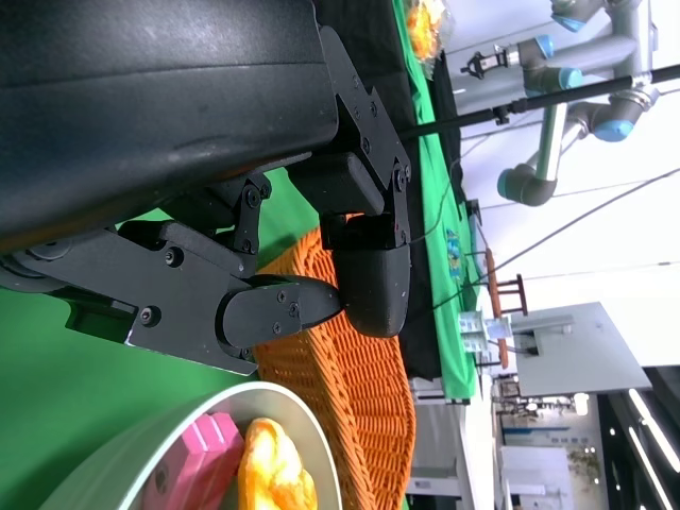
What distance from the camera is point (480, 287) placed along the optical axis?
1289mm

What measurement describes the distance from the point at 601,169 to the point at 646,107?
14.57 inches

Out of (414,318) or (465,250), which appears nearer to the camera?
(414,318)

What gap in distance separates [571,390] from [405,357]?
1.894 ft

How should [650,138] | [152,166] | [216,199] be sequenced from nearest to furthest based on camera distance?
[152,166], [216,199], [650,138]

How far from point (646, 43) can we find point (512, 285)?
96.3 centimetres

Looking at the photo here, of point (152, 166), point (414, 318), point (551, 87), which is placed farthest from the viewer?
point (551, 87)

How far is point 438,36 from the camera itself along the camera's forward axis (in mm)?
960

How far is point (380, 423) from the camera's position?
19.67 inches

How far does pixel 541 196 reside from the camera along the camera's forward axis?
1.466 m

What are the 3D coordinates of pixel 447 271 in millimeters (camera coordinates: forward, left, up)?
(993, -238, -36)

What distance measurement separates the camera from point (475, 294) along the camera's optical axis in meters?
1.210

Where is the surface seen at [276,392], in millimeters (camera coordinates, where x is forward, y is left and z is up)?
(231, 39, -75)

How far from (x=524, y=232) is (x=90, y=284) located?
2.149m

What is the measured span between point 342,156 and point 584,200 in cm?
208.7

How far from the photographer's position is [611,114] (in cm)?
148.4

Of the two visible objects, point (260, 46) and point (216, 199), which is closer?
point (260, 46)

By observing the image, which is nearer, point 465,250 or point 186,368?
point 186,368

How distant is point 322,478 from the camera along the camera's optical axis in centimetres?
26.7

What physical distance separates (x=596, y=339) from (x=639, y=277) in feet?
2.462

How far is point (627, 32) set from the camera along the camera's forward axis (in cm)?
140.8

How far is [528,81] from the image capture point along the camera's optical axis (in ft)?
4.431

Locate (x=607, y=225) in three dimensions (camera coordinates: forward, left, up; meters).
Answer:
(1.868, -1.172, 0.137)
